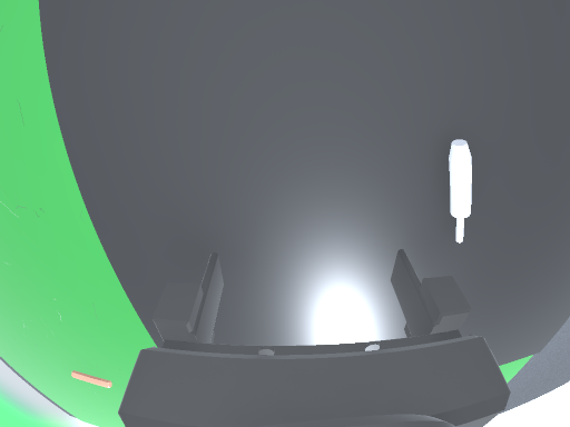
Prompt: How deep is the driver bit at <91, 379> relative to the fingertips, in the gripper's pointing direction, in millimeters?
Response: 17

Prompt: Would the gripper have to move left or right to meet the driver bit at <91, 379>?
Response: left

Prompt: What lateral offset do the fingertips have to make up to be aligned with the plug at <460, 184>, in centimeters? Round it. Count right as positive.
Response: 6

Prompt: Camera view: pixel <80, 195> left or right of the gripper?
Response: left

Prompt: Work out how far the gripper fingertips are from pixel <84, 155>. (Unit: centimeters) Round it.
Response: 12

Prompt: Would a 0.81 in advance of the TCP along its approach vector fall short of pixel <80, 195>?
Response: No.

